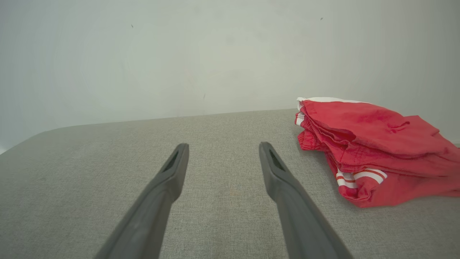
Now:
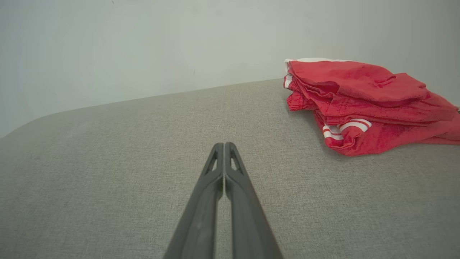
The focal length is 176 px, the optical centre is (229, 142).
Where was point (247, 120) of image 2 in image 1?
[257, 155]
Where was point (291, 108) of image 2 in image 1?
[302, 148]
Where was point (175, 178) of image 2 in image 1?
[182, 217]
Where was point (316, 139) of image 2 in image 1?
[328, 183]
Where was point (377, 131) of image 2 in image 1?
[392, 182]
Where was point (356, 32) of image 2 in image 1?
[365, 67]
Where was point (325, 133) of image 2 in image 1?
[339, 180]
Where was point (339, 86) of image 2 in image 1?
[355, 136]
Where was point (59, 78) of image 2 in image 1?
[73, 93]
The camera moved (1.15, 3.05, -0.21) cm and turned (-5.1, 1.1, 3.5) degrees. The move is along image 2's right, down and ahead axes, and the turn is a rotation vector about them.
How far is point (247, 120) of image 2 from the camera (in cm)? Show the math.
Same point in image 1: (257, 155)
Lens distortion: small
Without the rotation = (257, 155) rotated by (5.1, -1.1, -3.5) degrees = (254, 138)
Shift in y = 138 − 120 = 18 px
Pixels from centre = 138 − 142 = -4 px
Depth = (focal length × move down − pixels from centre × move ahead) ÷ shift = (176 × 3.05 − (-4) × (-0.21)) ÷ 18 = (536.8 − 0.84) ÷ 18 = 535.96 ÷ 18 = 29.8 cm
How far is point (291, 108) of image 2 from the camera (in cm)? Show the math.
Same point in image 1: (302, 148)
Lens distortion: small
Without the rotation = (302, 148) rotated by (5.1, -1.1, -3.5) degrees = (298, 128)
Shift in y = 128 − 108 = 20 px
Pixels from centre = 128 − 142 = -14 px
Depth = (focal length × move down − pixels from centre × move ahead) ÷ shift = (176 × 3.05 − (-14) × (-0.21)) ÷ 20 = (536.8 − 2.94) ÷ 20 = 533.86 ÷ 20 = 26.7 cm
